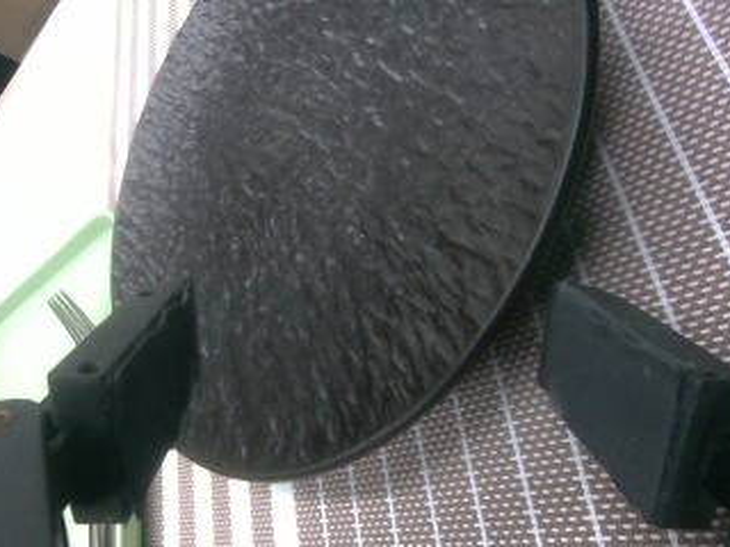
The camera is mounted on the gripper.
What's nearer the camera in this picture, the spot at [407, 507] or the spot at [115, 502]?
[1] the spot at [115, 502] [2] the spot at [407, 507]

1

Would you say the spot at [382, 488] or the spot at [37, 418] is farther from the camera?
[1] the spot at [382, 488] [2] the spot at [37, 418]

1

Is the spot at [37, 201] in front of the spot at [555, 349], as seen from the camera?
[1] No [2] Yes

1

